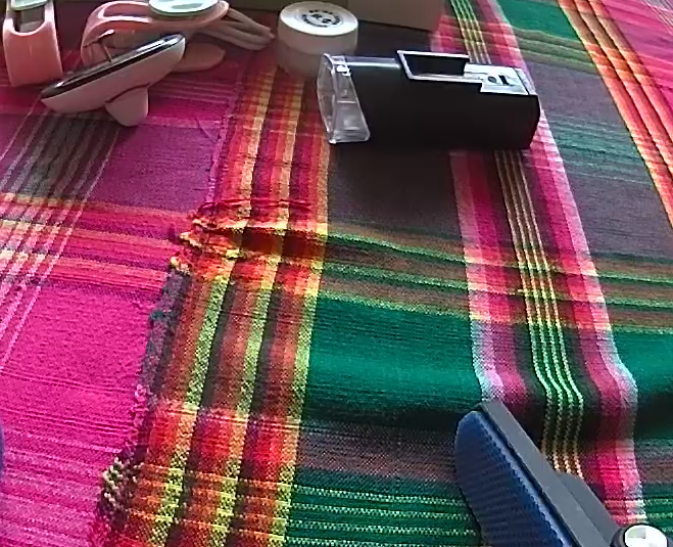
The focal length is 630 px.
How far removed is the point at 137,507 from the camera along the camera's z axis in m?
0.105

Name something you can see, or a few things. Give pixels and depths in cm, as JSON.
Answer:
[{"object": "wrinkle", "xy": [249, 211], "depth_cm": 15.9}]

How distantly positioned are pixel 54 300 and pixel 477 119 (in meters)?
0.126

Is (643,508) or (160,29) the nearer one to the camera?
(643,508)

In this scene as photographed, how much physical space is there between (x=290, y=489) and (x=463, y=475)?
33 mm

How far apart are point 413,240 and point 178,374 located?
0.069m

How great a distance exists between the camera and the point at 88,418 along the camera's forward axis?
0.115 meters

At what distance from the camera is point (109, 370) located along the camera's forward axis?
123mm

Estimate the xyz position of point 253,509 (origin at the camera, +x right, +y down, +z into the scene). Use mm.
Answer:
(-14, 43, 109)

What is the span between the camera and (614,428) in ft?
0.423

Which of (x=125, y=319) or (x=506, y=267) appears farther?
(x=506, y=267)

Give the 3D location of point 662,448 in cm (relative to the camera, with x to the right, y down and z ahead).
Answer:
(7.6, 4.0, 12.7)

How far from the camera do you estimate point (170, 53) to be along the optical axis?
0.535ft

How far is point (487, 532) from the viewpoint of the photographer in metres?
0.102

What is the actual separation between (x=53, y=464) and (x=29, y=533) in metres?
0.015

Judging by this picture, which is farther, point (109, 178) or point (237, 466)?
point (109, 178)

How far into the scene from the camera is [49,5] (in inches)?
7.38

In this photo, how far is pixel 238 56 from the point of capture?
8.14 inches
